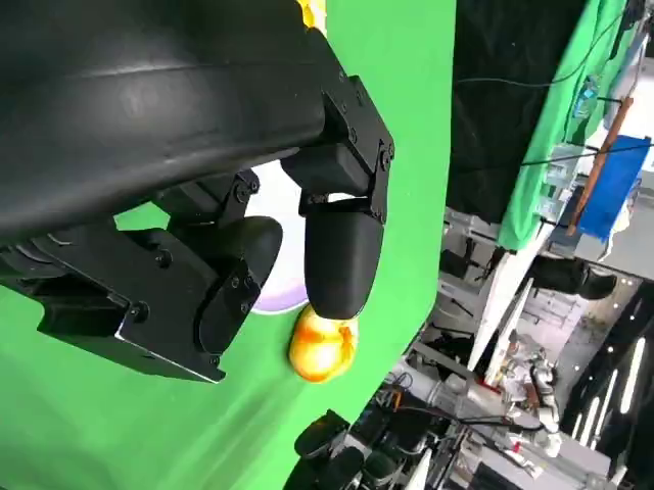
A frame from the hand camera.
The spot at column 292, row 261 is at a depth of 14.5 inches.
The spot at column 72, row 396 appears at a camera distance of 9.3 inches.
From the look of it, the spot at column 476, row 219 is 41.2 inches from the camera.
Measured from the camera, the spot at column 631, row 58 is 46.2 inches away.
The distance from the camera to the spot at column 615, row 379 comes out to 137.0 inches.
